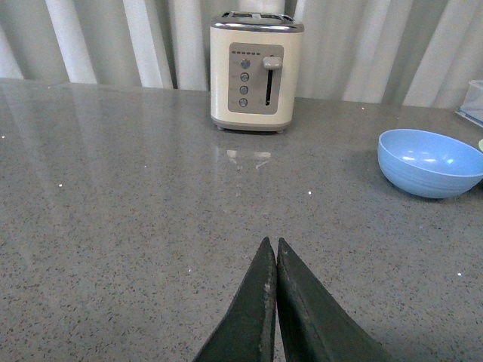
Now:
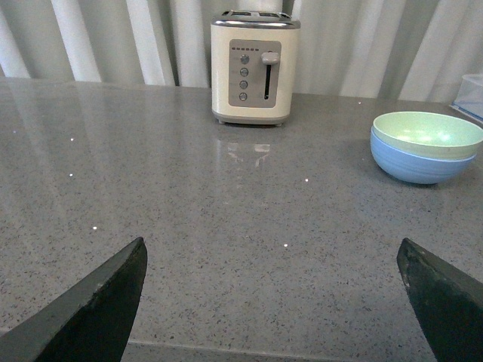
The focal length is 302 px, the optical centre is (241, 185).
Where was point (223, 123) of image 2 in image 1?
[221, 129]
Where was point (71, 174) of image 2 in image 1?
[60, 184]
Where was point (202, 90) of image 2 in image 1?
[201, 94]
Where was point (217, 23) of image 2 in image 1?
[217, 25]
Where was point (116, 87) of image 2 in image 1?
[112, 89]
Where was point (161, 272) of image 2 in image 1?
[153, 298]
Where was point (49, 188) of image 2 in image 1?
[36, 200]
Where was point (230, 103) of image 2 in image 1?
[230, 109]
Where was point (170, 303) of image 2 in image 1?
[162, 335]
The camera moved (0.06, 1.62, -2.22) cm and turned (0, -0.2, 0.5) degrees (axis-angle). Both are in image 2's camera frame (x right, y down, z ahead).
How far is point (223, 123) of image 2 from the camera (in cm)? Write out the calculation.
Match in image 1: (221, 129)
Lens distortion: small
Without the rotation = (221, 129) rotated by (0, 0.2, -0.5) degrees = (222, 129)
Shift in y = 129 - 123 = 6 px, too small to triangulate
Estimated depth: about 58.4 cm
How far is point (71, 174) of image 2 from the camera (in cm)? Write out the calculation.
Match in image 1: (60, 184)
Lens distortion: small
Without the rotation = (60, 184) rotated by (0, 0.2, -0.5) degrees = (61, 186)
Shift in y = 186 - 174 = 12 px
Pixels from centre = 186 - 185 = 1 px
Depth = (focal length * move down - pixels from centre * move ahead) / shift = (302 * 1.62 - 1 * (-2.22)) / 12 = (489.24 - (-2.22)) / 12 = 491.46 / 12 = 41.0 cm
